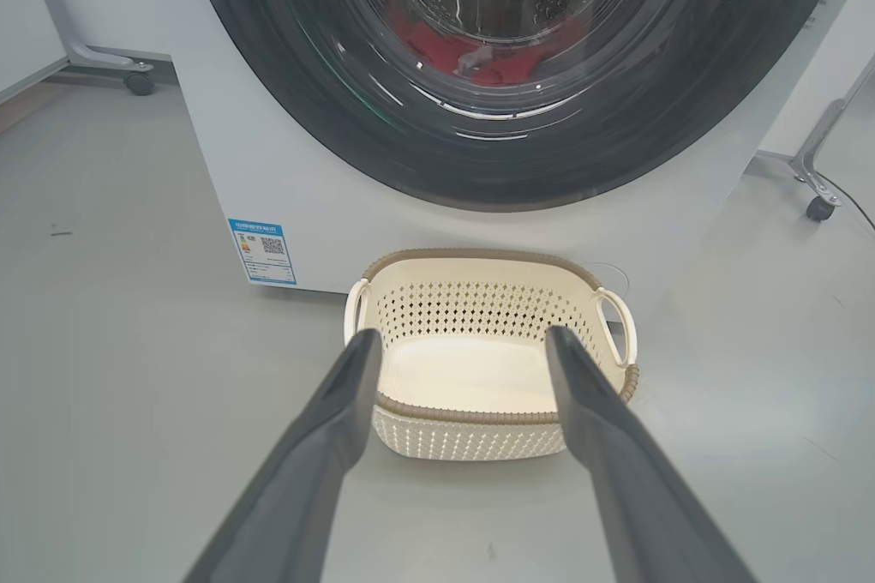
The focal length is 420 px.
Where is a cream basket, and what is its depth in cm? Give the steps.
Position in the image: (474, 261)
Opposite edges: (491, 249), (491, 460)
Span in pixels = 460 − 249 = 211 px
Real span ≈ 20.2 cm
Depth = focal length × real span ÷ span in pixels = 420 × 20.2 ÷ 211 = 40.2 cm
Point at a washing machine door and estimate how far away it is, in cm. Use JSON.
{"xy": [508, 177], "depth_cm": 35.1}
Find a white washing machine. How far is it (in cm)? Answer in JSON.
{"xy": [320, 213], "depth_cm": 41.4}
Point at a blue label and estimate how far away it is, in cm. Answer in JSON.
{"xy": [263, 252], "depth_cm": 46.3}
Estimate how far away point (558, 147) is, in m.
0.343
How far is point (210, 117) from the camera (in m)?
0.345
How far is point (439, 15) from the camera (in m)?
0.340
